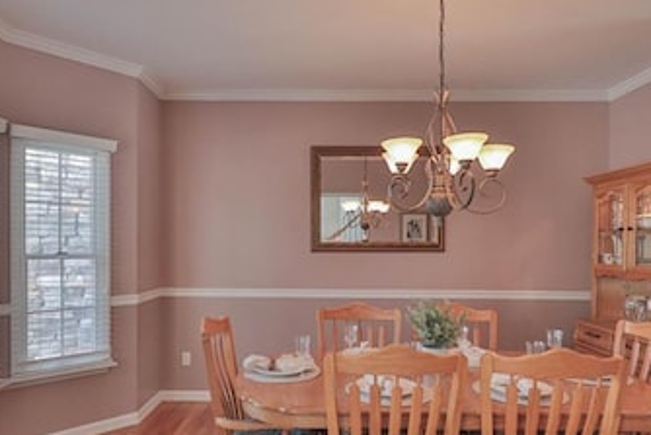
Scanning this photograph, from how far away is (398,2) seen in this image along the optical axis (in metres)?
3.02

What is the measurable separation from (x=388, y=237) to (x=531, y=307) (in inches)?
54.4

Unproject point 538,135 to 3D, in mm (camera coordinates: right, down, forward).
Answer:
(1873, -711, 4730)

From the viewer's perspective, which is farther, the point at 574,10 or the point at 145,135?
the point at 145,135

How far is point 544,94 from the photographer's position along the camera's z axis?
4715mm

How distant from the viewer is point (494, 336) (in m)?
3.26

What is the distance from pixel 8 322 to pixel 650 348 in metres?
3.73

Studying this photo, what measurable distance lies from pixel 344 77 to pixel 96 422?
3222 mm

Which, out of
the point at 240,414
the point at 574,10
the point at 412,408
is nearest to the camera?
the point at 412,408

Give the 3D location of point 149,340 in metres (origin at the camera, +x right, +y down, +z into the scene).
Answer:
(-1.44, 1.01, 4.35)

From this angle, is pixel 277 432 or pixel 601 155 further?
pixel 601 155

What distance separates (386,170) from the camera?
15.4 feet

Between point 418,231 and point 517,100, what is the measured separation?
4.72 feet

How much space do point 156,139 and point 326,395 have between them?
3.29 m

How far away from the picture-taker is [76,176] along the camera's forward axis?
384 centimetres

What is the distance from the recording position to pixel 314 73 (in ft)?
14.0

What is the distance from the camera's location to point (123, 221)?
4089 mm

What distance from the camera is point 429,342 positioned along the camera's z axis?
2755 millimetres

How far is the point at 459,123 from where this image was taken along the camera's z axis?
4.76 metres

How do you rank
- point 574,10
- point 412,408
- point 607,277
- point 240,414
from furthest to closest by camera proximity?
1. point 607,277
2. point 574,10
3. point 240,414
4. point 412,408

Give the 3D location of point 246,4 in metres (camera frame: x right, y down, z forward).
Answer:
(-0.44, -1.19, 3.07)

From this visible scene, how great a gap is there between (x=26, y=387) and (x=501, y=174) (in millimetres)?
4054
